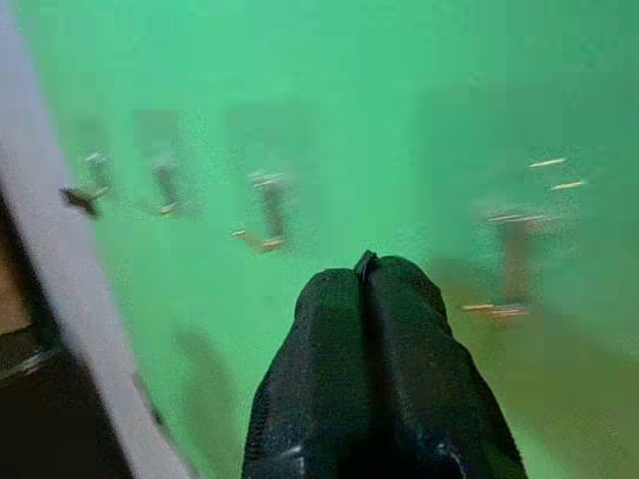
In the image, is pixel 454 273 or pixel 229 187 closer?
pixel 454 273

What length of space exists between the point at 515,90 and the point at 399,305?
0.050 meters

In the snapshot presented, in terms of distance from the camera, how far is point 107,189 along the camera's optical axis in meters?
0.317

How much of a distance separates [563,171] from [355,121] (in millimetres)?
56

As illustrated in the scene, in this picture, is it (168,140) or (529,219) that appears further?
(168,140)

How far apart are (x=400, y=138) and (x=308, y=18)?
43 millimetres

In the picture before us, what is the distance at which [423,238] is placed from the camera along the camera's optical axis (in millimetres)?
124

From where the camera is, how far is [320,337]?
0.228 ft

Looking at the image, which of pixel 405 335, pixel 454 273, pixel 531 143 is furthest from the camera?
pixel 454 273

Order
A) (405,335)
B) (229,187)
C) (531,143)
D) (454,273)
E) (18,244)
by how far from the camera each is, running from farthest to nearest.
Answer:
(18,244) → (229,187) → (454,273) → (531,143) → (405,335)

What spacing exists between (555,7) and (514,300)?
0.062 meters

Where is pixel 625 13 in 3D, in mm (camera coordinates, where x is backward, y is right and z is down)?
(-76, 50, -37)

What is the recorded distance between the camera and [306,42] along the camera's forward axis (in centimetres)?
13.1

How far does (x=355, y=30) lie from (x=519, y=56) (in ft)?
0.143

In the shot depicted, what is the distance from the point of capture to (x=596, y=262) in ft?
0.308

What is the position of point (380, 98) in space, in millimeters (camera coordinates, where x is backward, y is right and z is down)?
(-119, 15, -36)

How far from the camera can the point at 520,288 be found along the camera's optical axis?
10.8cm

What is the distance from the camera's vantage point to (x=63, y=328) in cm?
85.1

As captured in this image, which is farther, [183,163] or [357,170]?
[183,163]

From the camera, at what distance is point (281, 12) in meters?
0.134

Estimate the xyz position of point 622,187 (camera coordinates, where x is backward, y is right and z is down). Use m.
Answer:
(-0.086, 0.055, -0.010)

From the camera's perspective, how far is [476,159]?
0.344 ft

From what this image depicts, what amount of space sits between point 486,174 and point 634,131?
29 millimetres
